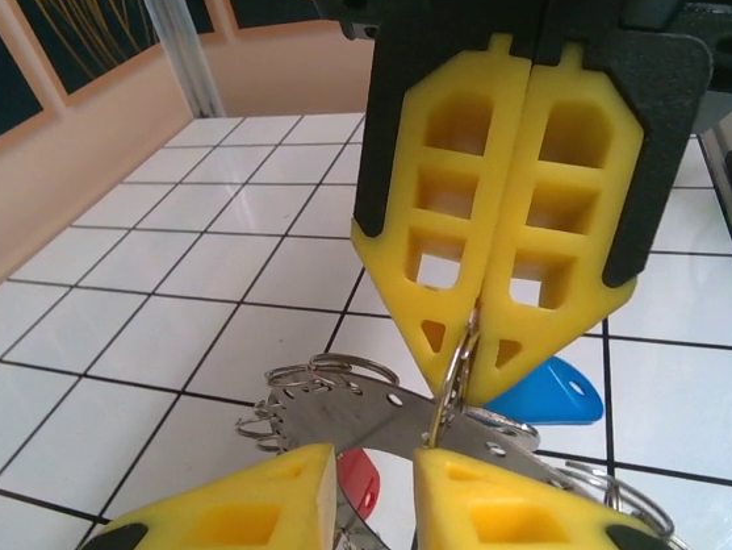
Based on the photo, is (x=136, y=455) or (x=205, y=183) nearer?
(x=136, y=455)

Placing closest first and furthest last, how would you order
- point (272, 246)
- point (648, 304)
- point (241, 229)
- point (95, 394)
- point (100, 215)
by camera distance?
point (648, 304) → point (95, 394) → point (272, 246) → point (241, 229) → point (100, 215)

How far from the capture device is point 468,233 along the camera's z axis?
0.303 ft

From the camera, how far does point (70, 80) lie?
671 millimetres

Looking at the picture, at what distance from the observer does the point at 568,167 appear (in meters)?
0.087

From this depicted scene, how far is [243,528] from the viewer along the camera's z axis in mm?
74

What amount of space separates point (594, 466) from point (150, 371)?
331 millimetres

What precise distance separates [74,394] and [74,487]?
9.1cm

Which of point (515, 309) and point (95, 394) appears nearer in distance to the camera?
point (515, 309)

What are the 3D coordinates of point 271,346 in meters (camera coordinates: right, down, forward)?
(-0.076, 0.057, 0.416)

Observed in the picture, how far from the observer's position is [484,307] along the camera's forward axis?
95 mm

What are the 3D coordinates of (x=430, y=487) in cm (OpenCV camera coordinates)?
(0.9, 3.1, 7.5)

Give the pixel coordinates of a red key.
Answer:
(360,480)

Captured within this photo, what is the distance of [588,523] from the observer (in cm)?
6.5

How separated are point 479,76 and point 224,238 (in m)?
0.494

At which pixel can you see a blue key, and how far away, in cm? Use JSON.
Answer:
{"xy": [548, 391], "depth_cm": 12.5}

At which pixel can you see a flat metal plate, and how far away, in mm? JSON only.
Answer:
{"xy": [344, 415], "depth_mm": 108}

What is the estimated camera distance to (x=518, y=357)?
0.096 metres

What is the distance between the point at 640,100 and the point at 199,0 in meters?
0.868

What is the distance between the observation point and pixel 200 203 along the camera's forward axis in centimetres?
61.9
